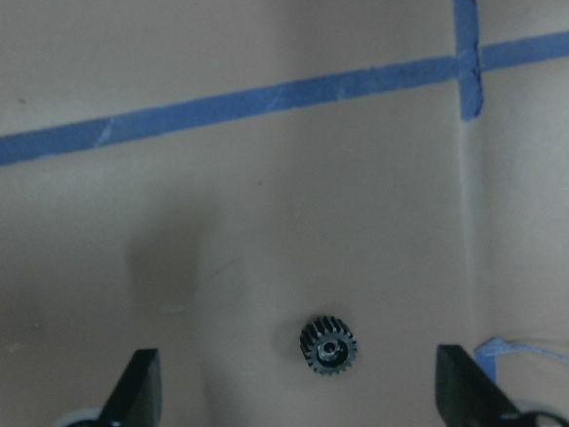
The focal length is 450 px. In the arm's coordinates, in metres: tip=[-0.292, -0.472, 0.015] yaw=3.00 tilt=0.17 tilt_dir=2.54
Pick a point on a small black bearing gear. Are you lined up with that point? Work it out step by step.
Small black bearing gear: at (327, 341)
Going straight down, the gripper lands at: (280, 322)
Gap right in the image ≈ 0.018 m
Gap up in the image ≈ -0.007 m
Image right, in the arm's axes = (cos(yaw), sin(yaw)) = (cos(3.00), sin(3.00)) = (-0.990, 0.141)
Image up, in the arm's axes = (-sin(yaw), cos(yaw)) = (-0.141, -0.990)
Move = gap right · image right + gap up · image up = 0.018 · (-0.990, 0.141) + (-0.007) · (-0.141, -0.990) = (-0.017, 0.009) m
Goal = tip + move = (-0.292, -0.472) + (-0.017, 0.009) = (-0.309, -0.463) m
Length of the move = √((-0.017)² + 0.009²) = 0.019 m
Lined up (within 0.02 m)? 0.019 < 0.02, so yes
